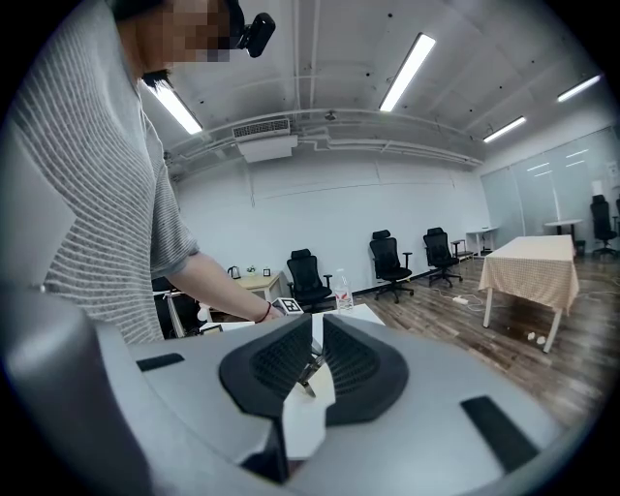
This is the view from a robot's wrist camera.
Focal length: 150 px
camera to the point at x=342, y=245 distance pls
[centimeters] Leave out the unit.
259.8
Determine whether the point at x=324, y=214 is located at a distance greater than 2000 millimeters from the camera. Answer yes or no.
Yes
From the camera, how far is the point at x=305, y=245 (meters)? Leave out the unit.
2.558
